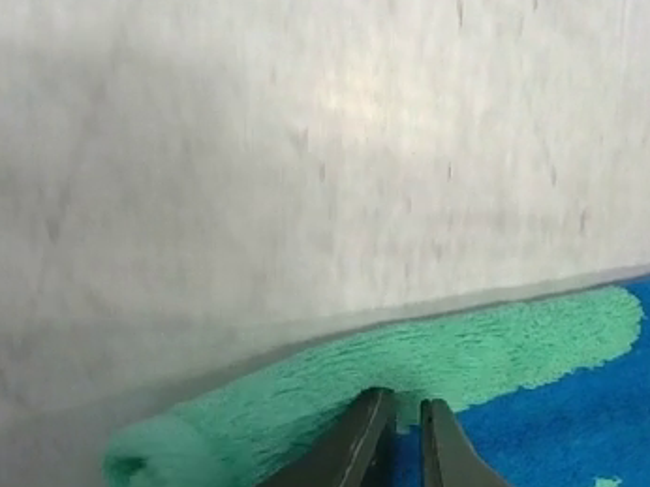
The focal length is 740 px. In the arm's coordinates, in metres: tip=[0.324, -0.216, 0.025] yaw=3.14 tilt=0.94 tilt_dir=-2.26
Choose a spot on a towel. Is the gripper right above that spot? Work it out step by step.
Towel: at (639, 407)
Going straight down, the gripper lands at: (393, 407)
Error right in the picture ≈ 0.087 m
Error up in the picture ≈ -0.018 m
Picture right, in the arm's axes = (cos(yaw), sin(yaw)) = (cos(3.14), sin(3.14)) = (-1.000, 0.002)
Picture up, in the arm's axes = (-sin(yaw), cos(yaw)) = (-0.002, -1.000)
Move = error right × picture right + error up × picture up = 0.087 × (-1.000, 0.002) + (-0.018) × (-0.002, -1.000) = (-0.087, 0.018) m
Target = tip + move = (0.324, -0.216) + (-0.087, 0.018) = (0.237, -0.198) m
Length of the move = √((-0.087)² + 0.018²) = 0.089 m
Lined up (within 0.02 m)? 0.089 ≥ 0.02, so no
